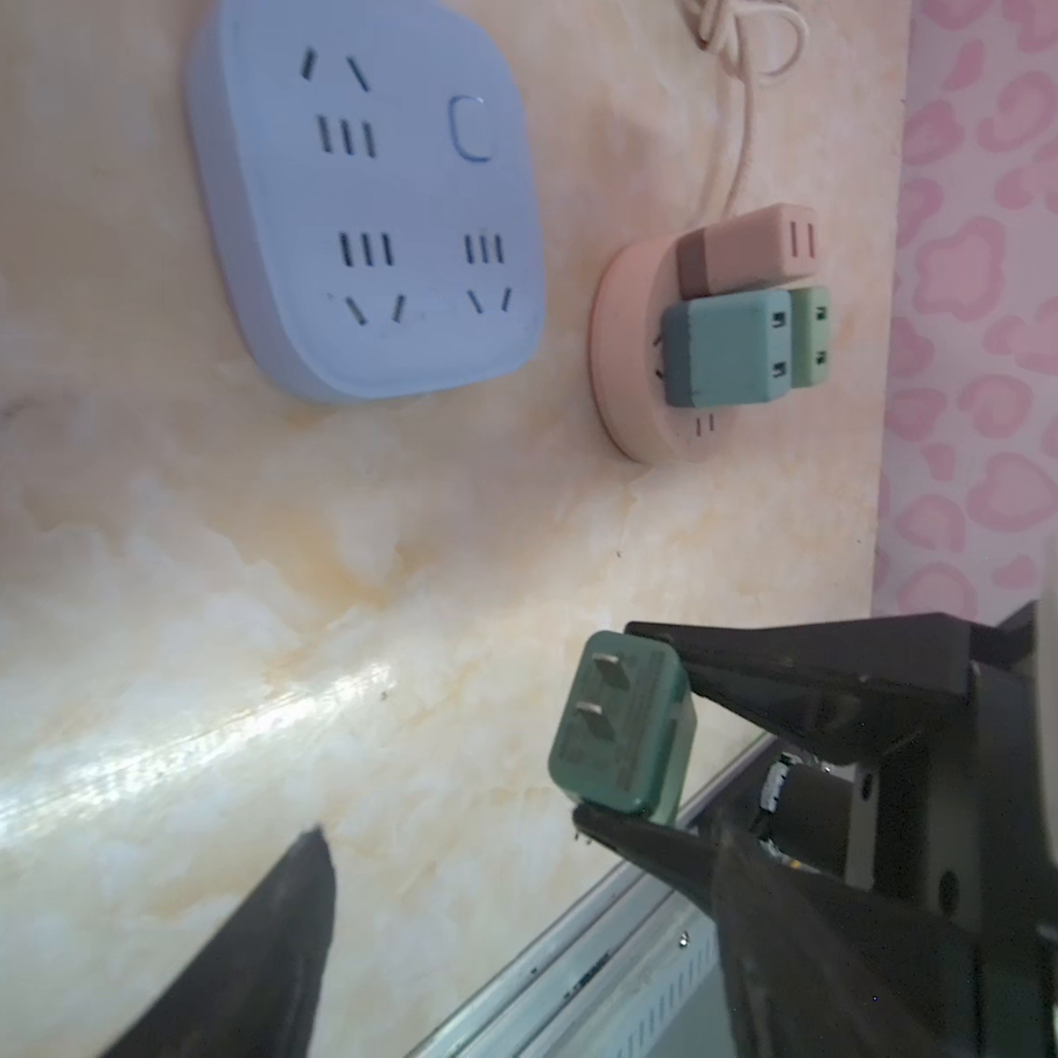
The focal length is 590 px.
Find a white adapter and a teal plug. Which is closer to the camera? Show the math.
White adapter: at (357, 112), depth ≈ 15.1 cm
Teal plug: at (727, 336), depth ≈ 23.7 cm
Depths: 15.1 < 23.7
Closer to the camera: white adapter
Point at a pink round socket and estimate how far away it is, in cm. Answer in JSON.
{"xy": [657, 431], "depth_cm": 26.4}
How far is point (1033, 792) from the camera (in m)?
0.116
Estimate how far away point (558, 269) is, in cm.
25.1
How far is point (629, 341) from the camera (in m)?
0.253
